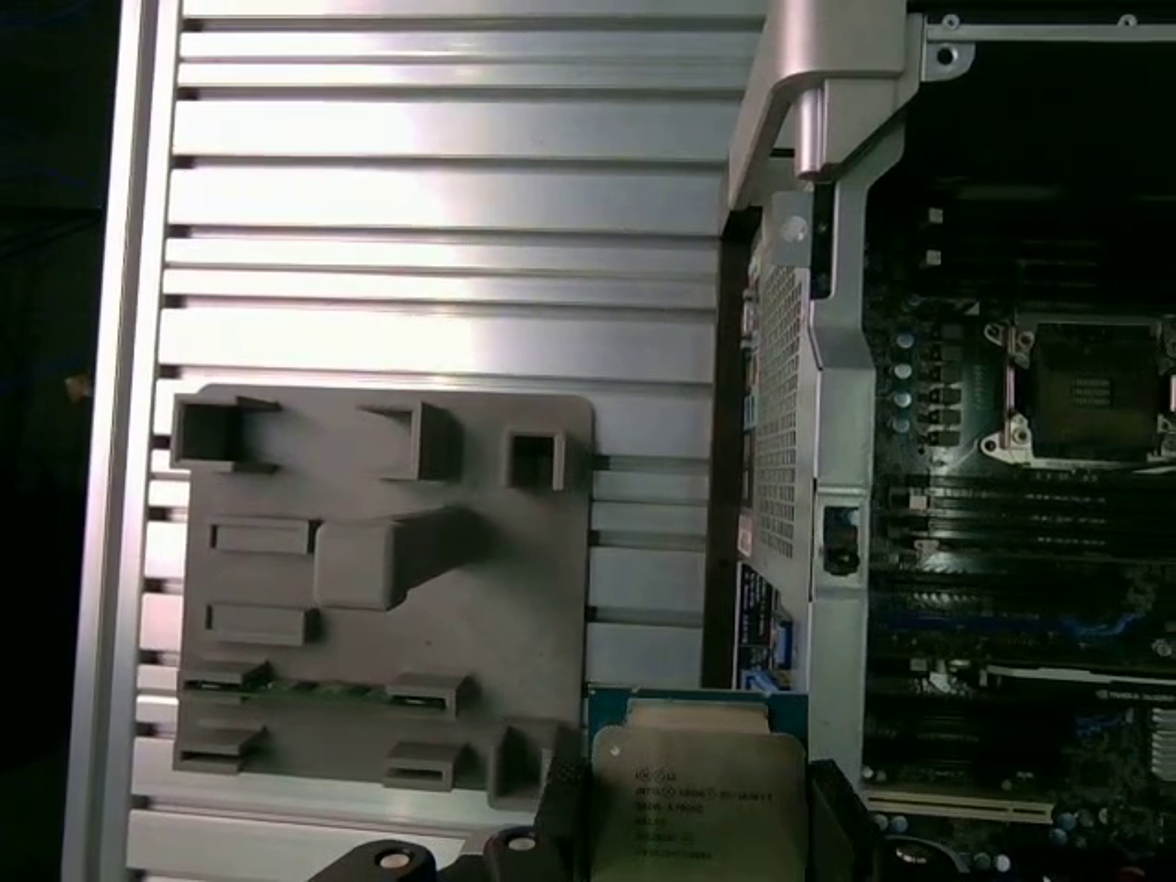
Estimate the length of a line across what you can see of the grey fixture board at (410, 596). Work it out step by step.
Actual size ≈ 21.4 cm
Opposite edges: (186, 589), (583, 602)
Apparent size = √((583 − 186)² + (602 − 589)²) = 397 px
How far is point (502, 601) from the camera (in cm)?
37.7
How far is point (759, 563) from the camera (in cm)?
29.5
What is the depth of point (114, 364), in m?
0.40
